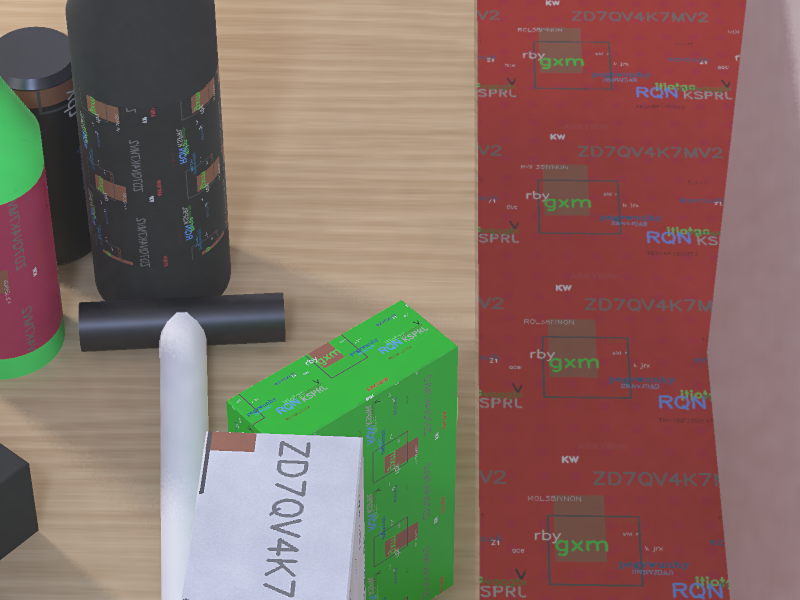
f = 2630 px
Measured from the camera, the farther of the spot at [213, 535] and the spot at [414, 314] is the spot at [414, 314].
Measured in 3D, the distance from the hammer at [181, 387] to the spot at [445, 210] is 0.7 feet.
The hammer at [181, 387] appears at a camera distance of 4.5 feet.
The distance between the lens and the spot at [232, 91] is 5.2 feet.
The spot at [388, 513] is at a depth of 4.0 feet.
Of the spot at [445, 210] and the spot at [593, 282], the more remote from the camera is the spot at [593, 282].
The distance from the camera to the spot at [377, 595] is 4.1 feet.
